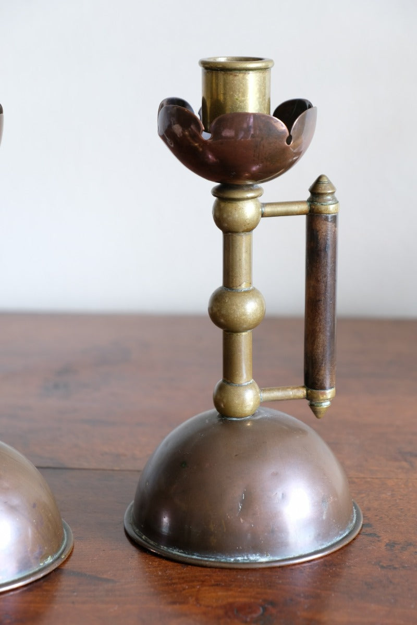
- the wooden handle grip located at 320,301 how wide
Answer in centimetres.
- 1.2 centimetres
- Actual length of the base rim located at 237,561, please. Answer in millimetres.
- 91 millimetres
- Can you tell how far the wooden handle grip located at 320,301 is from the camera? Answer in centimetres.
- 52.0 centimetres
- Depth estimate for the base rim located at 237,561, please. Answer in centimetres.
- 48.5 centimetres
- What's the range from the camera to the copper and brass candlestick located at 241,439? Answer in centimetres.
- 50.0 centimetres
